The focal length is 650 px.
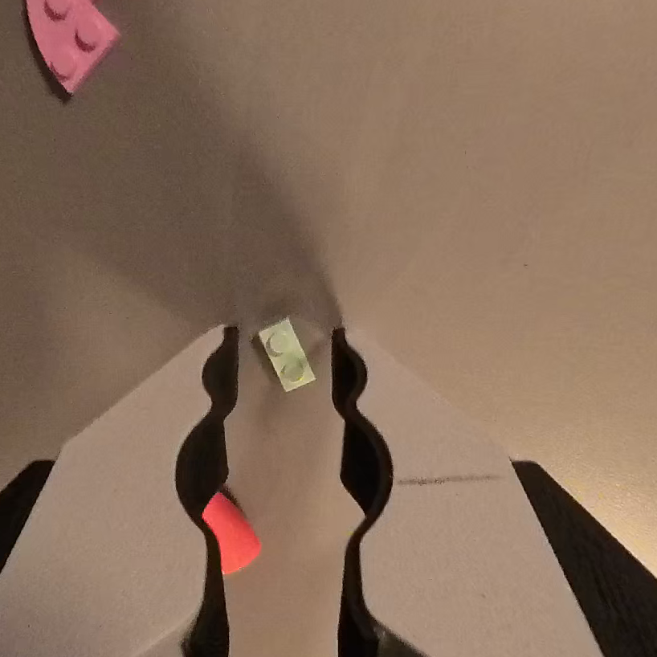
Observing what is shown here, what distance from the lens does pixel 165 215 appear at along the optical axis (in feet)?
0.49

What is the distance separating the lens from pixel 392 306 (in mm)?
156

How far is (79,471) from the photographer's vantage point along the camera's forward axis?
0.09m

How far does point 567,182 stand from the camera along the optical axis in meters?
0.15

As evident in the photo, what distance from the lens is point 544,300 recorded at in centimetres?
15.9

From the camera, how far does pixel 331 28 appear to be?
144 mm

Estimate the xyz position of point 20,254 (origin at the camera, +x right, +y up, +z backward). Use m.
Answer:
(-0.072, 0.016, -0.148)

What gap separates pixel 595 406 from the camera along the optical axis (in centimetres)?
16.4

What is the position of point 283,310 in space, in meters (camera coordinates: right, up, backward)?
(-0.011, 0.003, -0.155)

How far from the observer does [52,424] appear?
0.513 feet

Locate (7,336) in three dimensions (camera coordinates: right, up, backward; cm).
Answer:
(-7.8, -0.3, -15.1)

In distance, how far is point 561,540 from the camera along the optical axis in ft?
0.27
